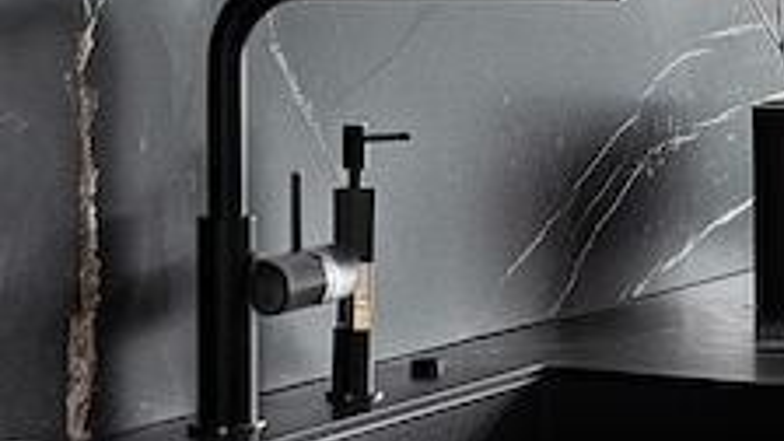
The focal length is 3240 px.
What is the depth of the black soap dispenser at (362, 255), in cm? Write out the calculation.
Opposite edges: (375, 131), (338, 419)
Physical size ≈ 21.4 cm
Size in pixels = √((375 - 338)² + (419 - 131)²) = 290 px
Depth = focal length × physical size / size in pixels = 3240 × 21.4 / 290 = 239.1 cm
